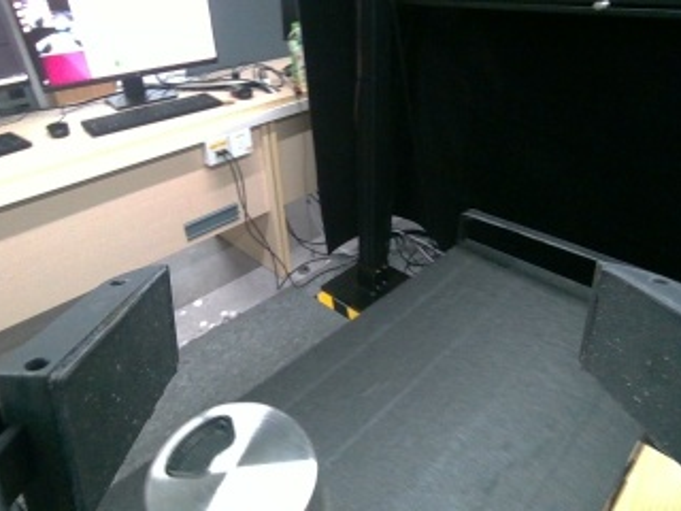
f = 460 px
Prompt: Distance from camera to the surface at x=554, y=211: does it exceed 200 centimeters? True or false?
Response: false

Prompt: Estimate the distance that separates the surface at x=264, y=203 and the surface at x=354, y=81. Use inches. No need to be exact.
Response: about 24 inches

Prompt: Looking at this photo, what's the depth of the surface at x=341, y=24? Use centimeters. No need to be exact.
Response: about 130 centimeters

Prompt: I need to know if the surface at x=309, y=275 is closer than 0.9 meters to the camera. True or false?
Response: false

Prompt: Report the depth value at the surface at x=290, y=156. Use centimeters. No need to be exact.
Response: about 179 centimeters

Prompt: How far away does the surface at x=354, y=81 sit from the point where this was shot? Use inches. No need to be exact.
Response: about 56 inches

